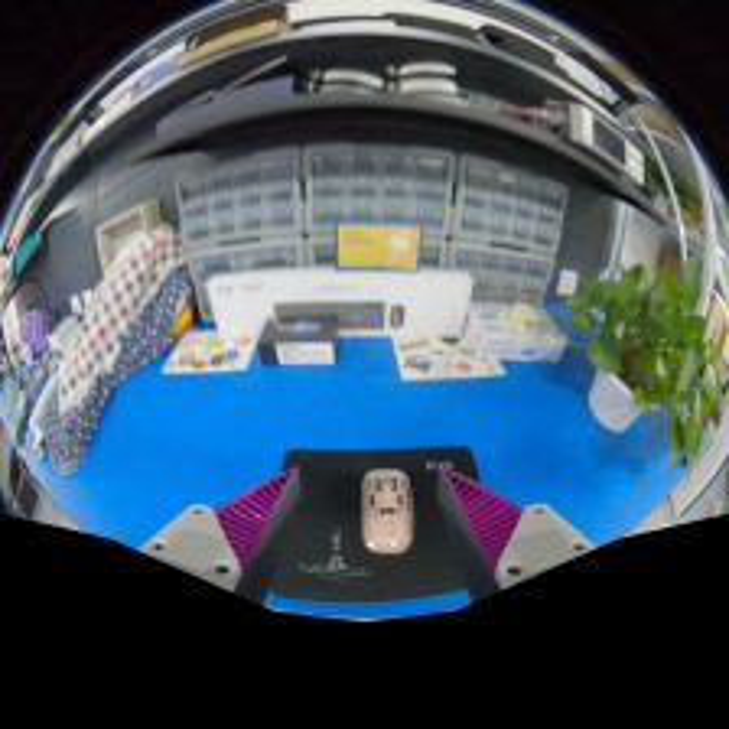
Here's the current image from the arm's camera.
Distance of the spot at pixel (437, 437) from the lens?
Approximately 15.7 inches.

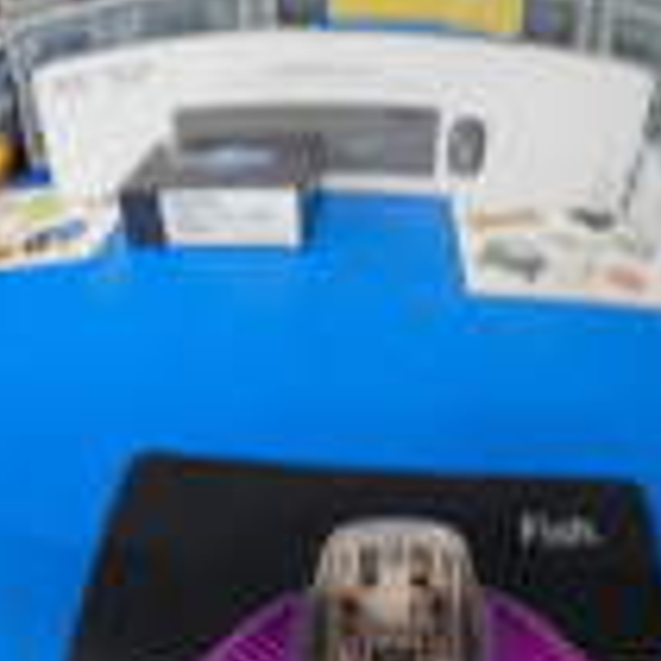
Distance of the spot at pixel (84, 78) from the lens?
Approximately 16.4 inches.

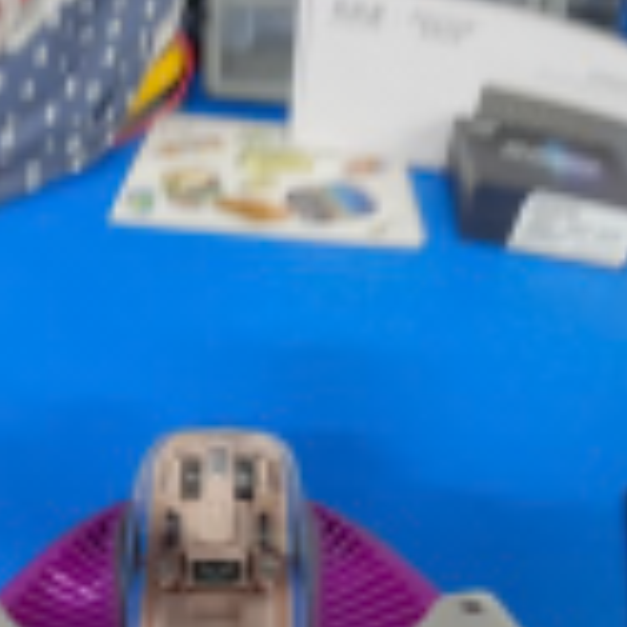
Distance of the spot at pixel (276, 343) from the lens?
Approximately 12.5 inches.

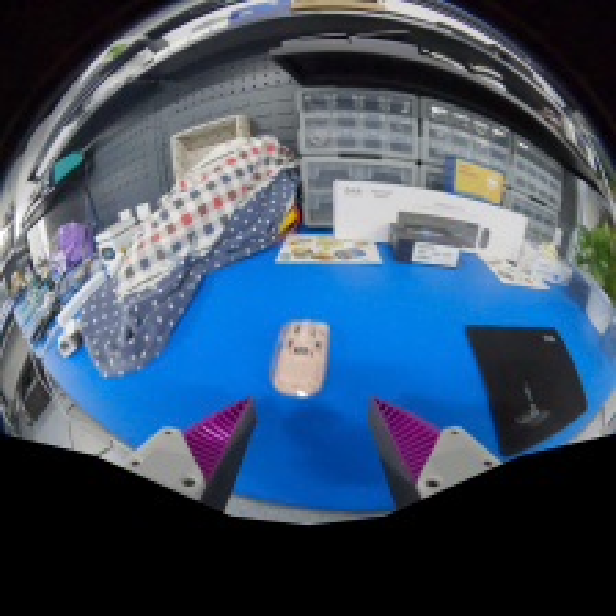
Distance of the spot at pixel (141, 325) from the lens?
Approximately 10.8 inches.

